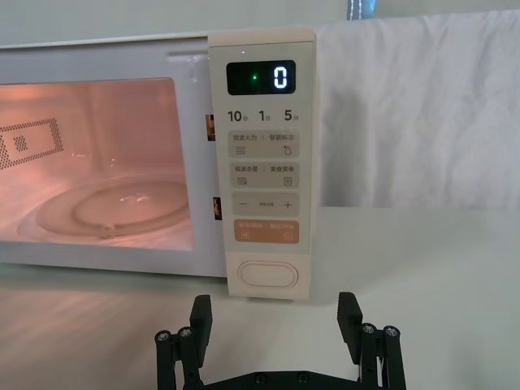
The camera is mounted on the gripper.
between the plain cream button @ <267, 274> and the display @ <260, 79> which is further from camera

the plain cream button

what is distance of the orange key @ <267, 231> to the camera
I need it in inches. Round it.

about 11in

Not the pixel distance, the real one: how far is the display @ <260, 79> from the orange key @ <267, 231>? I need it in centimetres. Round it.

about 13cm

